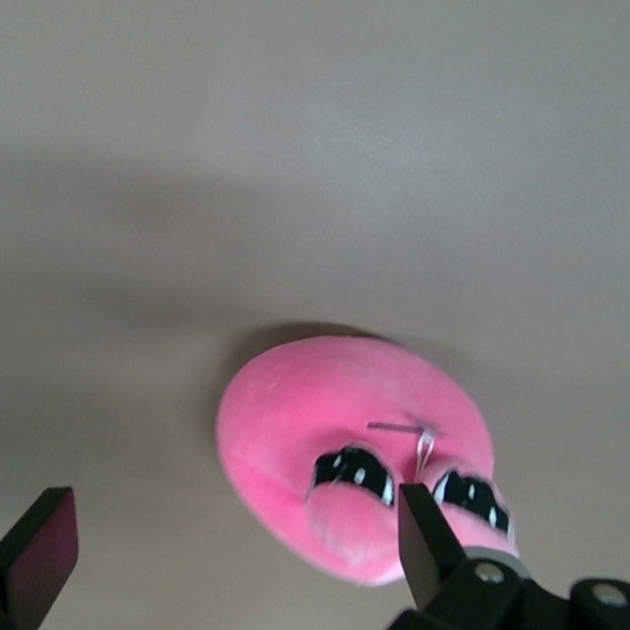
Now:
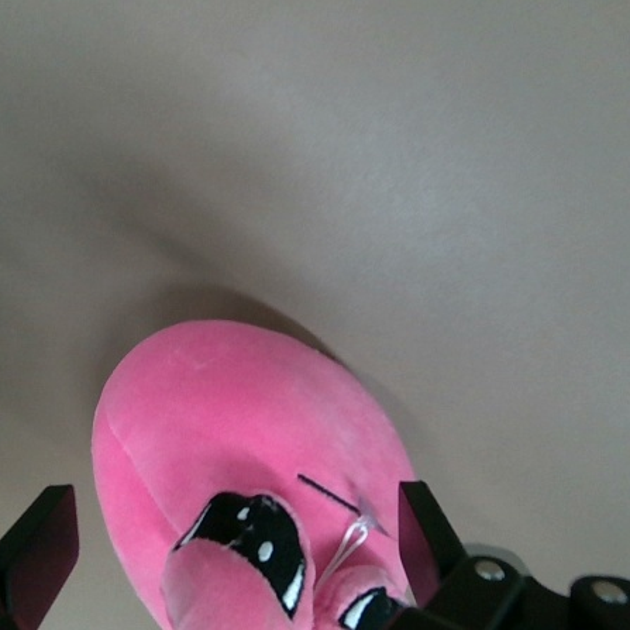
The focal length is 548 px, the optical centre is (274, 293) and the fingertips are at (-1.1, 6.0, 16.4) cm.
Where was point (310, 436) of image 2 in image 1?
[365, 396]
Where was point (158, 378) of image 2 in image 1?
[248, 407]
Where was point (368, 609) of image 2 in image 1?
[448, 485]
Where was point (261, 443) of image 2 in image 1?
[333, 415]
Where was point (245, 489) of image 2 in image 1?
[336, 447]
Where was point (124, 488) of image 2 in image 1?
[261, 488]
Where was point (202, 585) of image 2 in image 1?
[328, 509]
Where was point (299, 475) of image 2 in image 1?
[368, 424]
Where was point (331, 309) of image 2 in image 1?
[349, 301]
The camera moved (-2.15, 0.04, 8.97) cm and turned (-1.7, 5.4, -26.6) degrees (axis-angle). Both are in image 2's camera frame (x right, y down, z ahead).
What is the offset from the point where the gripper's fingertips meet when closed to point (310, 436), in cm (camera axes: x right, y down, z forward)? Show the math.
Same point in image 1: (365, 396)
Lens distortion: small
Without the rotation = (365, 396) rotated by (1.7, -5.4, 26.6) degrees = (263, 397)
Disparity in x = 263 - 310 = -47 px
Pixels from centre = 263 - 274 = -11 px
Depth = (focal length · move right - pixels from centre · move ahead) / disparity = (548 · (-2.15) - (-11) · 8.97) / (-47) = (-1178.2 - (-98.67)) / (-47) = -1079.53 / (-47) = 23.0 cm
Right of the camera = (x - centre x) · depth / focal length = (310 - 274) · 23.0 / 548 = 1.5 cm
Down from the camera = (y - centre y) · depth / focal length = (436 - 293) · 23.0 / 548 = 6.0 cm
From the fingertips = (right, down, depth) - fingertips = (1.5, 6.0, 23.0) - (-1.1, 6.0, 16.4) = (2.6, 0.0, 6.6) cm
If I closed now, would that point be between the fingertips? no
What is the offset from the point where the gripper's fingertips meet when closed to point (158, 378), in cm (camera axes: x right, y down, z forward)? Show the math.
Same point in image 1: (248, 407)
Lens distortion: small
Without the rotation = (248, 407) rotated by (1.7, -5.4, 26.6) degrees = (153, 356)
Disparity in y = 356 - 378 = -22 px
Pixels from centre = 356 - 293 = 63 px
Depth = (focal length · move down - pixels from centre · move ahead) / disparity = (548 · 0.04 - 63 · 8.97) / (-22) = (21.92 - 565.11) / (-22) = -543.19 / (-22) = 24.7 cm
Right of the camera = (x - centre x) · depth / focal length = (158 - 274) · 24.7 / 548 = -5.2 cm
Down from the camera = (y - centre y) · depth / focal length = (378 - 293) · 24.7 / 548 = 3.8 cm
From the fingertips = (right, down, depth) - fingertips = (-5.2, 3.8, 24.7) - (-1.1, 6.0, 16.4) = (-4.1, -2.2, 8.3) cm
If I closed now, would that point be between the fingertips? no
